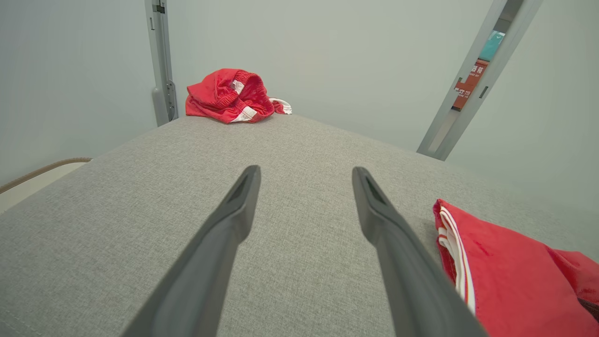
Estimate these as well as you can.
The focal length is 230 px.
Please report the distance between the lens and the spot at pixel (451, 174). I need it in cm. 41.6
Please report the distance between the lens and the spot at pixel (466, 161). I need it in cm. 72.7
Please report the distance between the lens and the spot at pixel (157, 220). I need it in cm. 23.3
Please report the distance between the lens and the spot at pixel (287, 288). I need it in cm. 20.2
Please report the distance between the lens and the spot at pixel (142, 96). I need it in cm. 72.5
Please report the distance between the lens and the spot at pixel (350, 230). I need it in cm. 25.8
